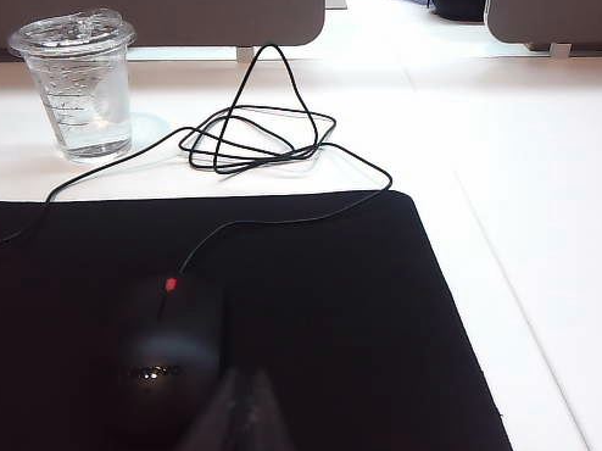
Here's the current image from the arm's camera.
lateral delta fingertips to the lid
Maybe 18.2 cm left.
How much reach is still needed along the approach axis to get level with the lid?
38.0 cm along the approach axis.
